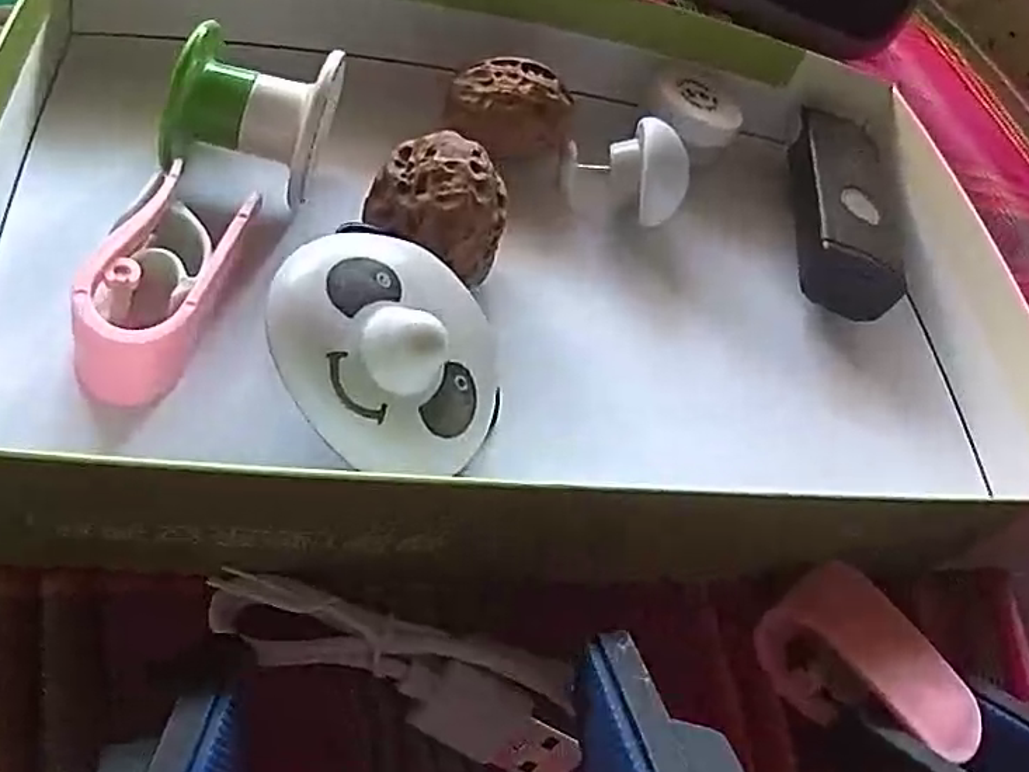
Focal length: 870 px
Panning which way, left or right, would be a mistake if you want the pink clip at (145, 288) centred in the shot? -> right
If the white knob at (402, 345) stays put and the pink clip is nudged so they touch, which way is the pink clip nudged, left or right, as the camera sees it? -> right
